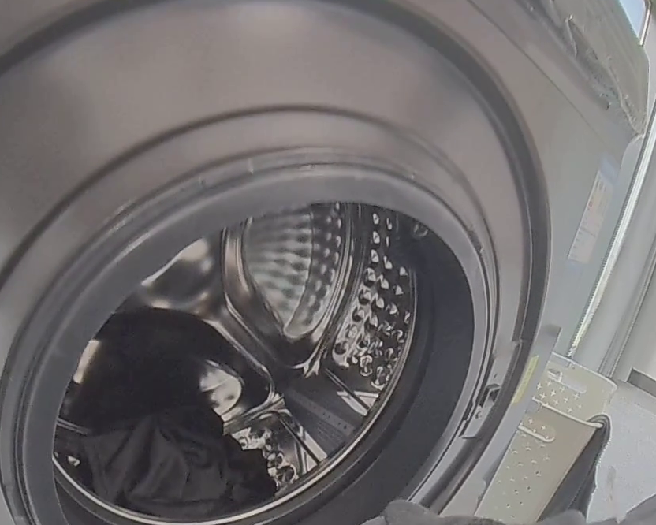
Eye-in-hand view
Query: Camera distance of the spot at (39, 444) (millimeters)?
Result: 137 mm
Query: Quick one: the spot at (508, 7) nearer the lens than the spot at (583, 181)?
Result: yes
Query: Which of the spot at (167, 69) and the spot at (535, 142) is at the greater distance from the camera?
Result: the spot at (535, 142)
